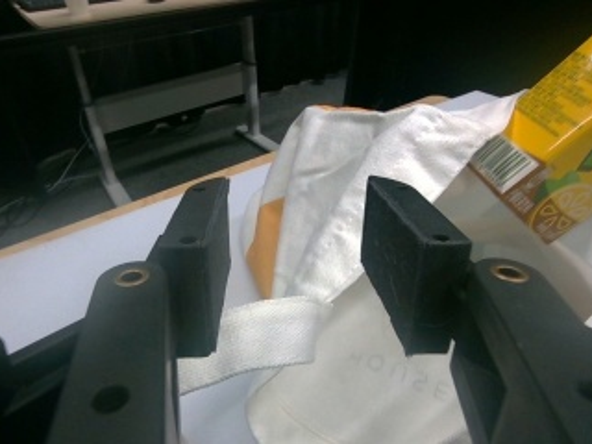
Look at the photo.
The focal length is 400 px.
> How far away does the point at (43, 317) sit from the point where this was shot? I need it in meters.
0.324m
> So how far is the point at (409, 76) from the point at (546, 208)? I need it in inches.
43.3in
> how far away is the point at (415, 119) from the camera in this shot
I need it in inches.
8.1in
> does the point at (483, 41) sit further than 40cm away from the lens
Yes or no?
yes
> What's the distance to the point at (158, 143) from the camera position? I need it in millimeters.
2099mm
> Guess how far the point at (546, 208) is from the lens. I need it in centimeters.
21.1cm
